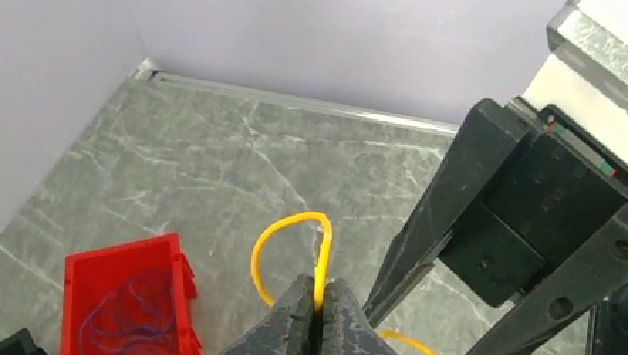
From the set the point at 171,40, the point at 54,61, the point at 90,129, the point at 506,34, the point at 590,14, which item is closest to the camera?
the point at 590,14

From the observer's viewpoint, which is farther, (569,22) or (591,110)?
(591,110)

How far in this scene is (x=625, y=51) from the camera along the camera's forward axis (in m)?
0.186

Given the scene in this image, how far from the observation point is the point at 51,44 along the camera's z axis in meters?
0.818

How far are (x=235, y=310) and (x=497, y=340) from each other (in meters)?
0.486

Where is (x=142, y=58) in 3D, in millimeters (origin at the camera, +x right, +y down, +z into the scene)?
(-269, -187, 1000)

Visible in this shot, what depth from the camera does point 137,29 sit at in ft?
3.187

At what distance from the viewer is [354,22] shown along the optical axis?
32.43 inches

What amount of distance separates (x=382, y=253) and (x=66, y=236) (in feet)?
1.292

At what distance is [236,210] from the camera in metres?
0.778

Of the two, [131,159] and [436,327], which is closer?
[436,327]

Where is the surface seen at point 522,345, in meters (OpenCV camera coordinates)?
(0.081, 0.065, 0.230)

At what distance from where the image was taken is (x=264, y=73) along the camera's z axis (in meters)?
0.946

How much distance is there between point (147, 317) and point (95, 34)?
42.9 centimetres

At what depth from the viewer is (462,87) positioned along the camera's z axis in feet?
2.756

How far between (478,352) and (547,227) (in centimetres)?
5.7

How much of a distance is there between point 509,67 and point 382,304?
61.7cm

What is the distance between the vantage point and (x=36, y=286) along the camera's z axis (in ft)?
2.392

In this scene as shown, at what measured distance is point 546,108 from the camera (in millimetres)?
229

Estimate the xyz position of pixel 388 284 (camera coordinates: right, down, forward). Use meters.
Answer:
(0.031, 0.044, 0.247)

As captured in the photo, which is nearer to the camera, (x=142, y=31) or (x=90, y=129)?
(x=90, y=129)

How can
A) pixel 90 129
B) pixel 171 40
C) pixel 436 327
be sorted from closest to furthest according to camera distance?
1. pixel 436 327
2. pixel 90 129
3. pixel 171 40

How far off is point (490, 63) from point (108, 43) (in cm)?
54.3
